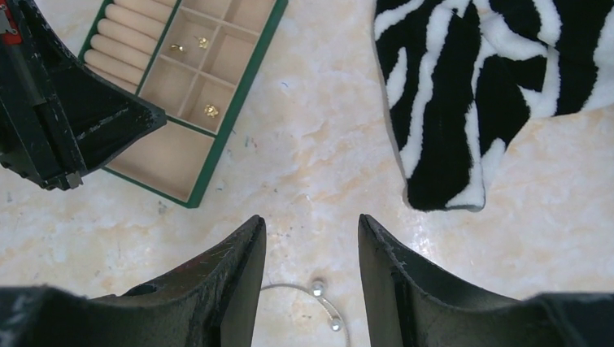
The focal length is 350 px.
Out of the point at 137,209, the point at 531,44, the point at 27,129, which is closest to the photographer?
the point at 27,129

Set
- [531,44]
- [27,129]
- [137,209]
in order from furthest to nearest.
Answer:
[137,209] → [531,44] → [27,129]

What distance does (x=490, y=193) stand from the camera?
1.015ft

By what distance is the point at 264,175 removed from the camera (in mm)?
330

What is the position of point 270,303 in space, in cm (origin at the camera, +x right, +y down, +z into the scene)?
(-3.3, 11.9, 32.2)

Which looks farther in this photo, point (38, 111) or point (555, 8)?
point (555, 8)

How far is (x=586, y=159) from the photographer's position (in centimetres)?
30.3

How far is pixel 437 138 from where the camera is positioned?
0.28m

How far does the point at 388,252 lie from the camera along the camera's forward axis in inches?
3.91

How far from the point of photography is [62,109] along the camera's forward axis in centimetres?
19.0

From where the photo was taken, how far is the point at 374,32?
0.32 metres

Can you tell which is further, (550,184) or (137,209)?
(137,209)

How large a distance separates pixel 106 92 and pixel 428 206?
0.815ft

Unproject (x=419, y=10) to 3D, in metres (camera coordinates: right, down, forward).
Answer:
(0.101, -0.147, 0.311)

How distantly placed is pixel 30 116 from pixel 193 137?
164 mm

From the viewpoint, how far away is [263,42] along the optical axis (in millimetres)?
323

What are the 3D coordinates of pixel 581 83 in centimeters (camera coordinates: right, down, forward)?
(23.2, -7.7, 28.6)

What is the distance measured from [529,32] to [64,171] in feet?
1.14

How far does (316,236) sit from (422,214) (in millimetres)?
98

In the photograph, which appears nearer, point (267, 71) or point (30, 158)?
point (30, 158)

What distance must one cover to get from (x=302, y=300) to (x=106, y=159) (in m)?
0.20

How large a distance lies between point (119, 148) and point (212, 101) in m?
0.11

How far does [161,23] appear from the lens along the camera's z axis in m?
0.33
